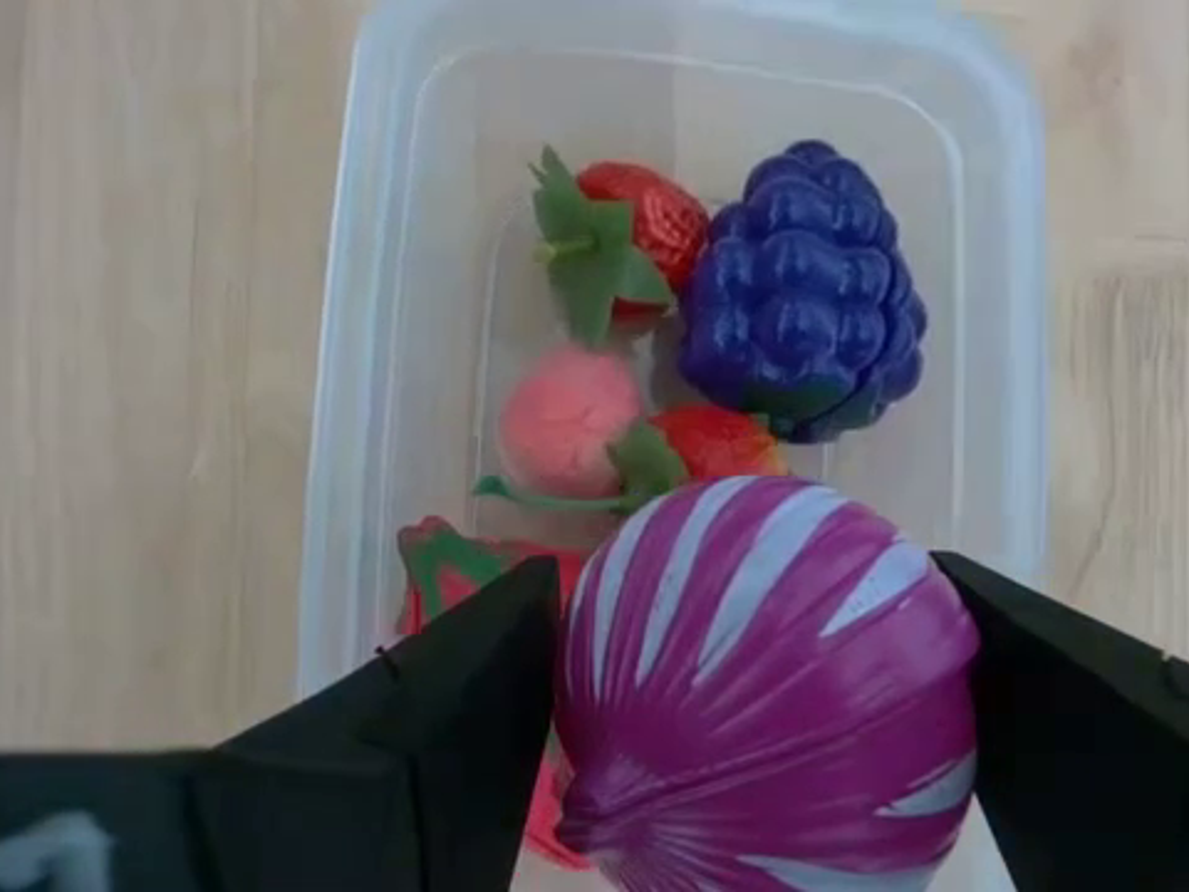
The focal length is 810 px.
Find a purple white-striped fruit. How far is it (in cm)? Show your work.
Position in the image: (764, 682)
Endpoints: (556, 681), (969, 688)
Size in the image = sqrt((969 - 556)^2 + (688 - 681)^2) = 413 px
Actual size ≈ 4.4 cm
Depth = focal length * actual size / size in the image = 810 * 4.4 / 413 = 8.6 cm
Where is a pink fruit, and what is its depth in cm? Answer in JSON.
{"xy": [568, 415], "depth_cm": 15.1}
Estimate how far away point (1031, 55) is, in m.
0.21
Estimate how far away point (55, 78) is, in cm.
16.8
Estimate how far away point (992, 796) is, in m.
0.09
